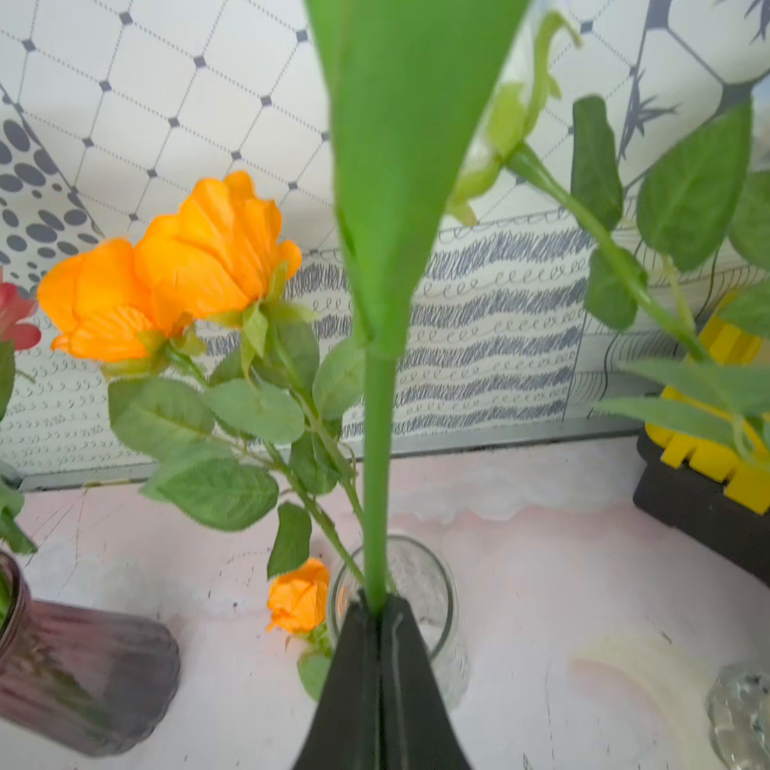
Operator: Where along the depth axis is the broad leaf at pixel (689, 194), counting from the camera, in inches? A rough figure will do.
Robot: About 5 inches.
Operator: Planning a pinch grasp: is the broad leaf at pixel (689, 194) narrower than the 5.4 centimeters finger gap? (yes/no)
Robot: Yes
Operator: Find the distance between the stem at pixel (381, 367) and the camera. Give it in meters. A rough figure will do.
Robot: Maybe 0.07 meters.
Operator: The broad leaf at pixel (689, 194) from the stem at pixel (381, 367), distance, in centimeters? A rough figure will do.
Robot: Looks like 12 centimeters.
